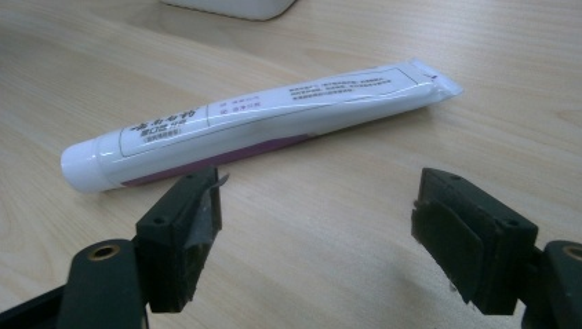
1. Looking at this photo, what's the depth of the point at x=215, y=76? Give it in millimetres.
Roughly 210 millimetres
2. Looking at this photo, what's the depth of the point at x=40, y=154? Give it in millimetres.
Roughly 194 millimetres
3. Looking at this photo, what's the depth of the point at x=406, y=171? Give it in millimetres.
Roughly 148 millimetres
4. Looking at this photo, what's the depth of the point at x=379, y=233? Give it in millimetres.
Roughly 133 millimetres
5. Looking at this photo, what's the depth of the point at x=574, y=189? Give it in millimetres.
Roughly 131 millimetres
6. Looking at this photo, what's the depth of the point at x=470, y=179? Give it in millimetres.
Roughly 141 millimetres
